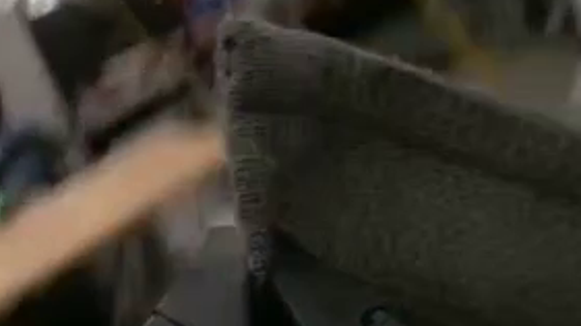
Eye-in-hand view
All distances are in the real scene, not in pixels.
Distance, the spot at pixel (178, 54) to the spot at pixel (468, 34)? A rough figure will do. 7 feet
Distance, the spot at pixel (69, 232) to the spot at pixel (389, 322)? A rough figure will do. 6 feet
Distance, the spot at pixel (180, 64) to the spot at pixel (114, 95)? A rough figure will do. 1 foot
How far into the scene is the spot at pixel (87, 56), counting from the camera? A rough figure will do. 9 feet
Of the spot at pixel (114, 95) and the spot at pixel (468, 34), which sits deeper in the scene? the spot at pixel (468, 34)
What's the distance from my viewpoint to the spot at pixel (178, 54)? A rough figure will do. 10 feet
